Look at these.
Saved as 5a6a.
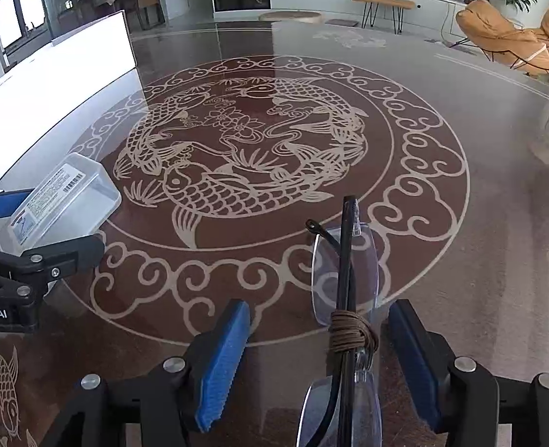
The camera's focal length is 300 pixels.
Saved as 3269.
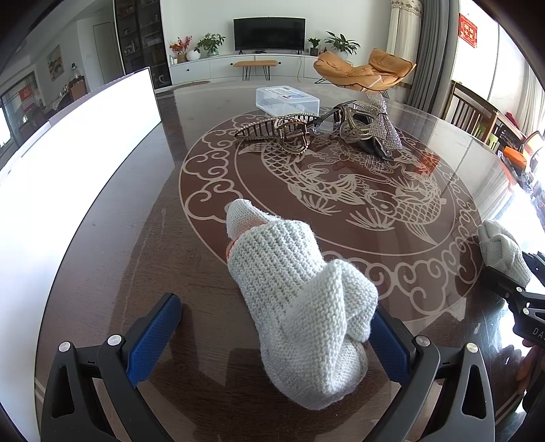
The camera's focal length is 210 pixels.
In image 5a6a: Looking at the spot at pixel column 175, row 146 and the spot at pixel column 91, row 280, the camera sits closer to the spot at pixel column 91, row 280.
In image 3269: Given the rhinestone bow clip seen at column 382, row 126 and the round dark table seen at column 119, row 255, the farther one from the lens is the rhinestone bow clip.
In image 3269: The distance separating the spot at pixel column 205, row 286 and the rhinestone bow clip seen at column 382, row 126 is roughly twenty-three centimetres.
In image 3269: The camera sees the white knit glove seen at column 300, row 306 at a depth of seven centimetres.
